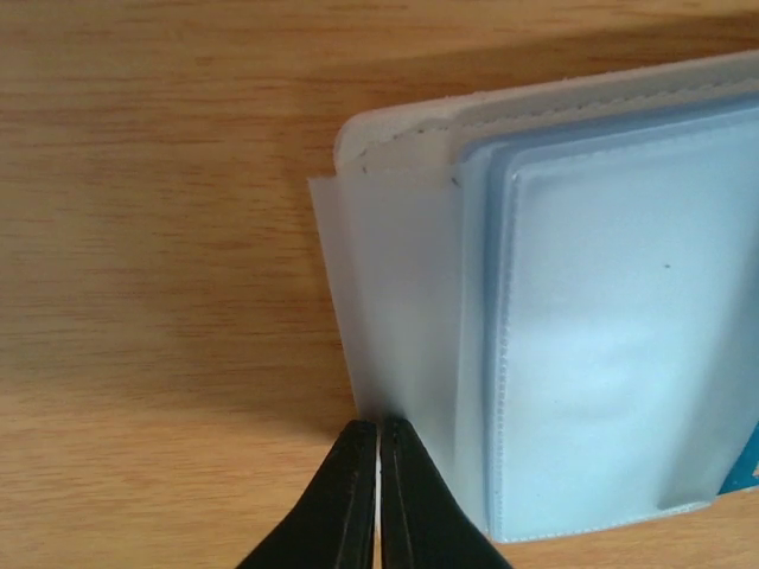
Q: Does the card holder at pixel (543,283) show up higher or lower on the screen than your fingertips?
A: higher
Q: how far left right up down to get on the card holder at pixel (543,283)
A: right 0.025 m / up 0.041 m
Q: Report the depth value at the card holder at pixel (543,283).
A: 0.070 m
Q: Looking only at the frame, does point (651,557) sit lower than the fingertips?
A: yes
